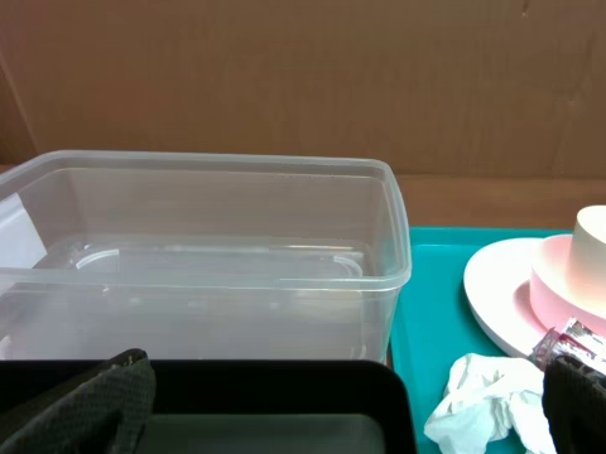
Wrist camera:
Is the pixel column number of the white tissue higher than that of the image's centre column?
Answer:
yes
Is the white tissue more or less of a hazard to an arm working on the right side of the view than to one on the left?
Answer:
more
